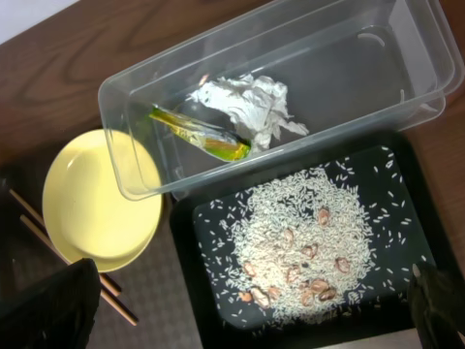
Operator: In this wrist-cam shot, is the black tray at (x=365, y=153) on the left or the right side of the fingers?
Robot: Right
Operator: How far in front of the tool tip does the black tray sit along the tool axis, ignoring sideways offset? (Unit: m)
Robot: ~0.254m
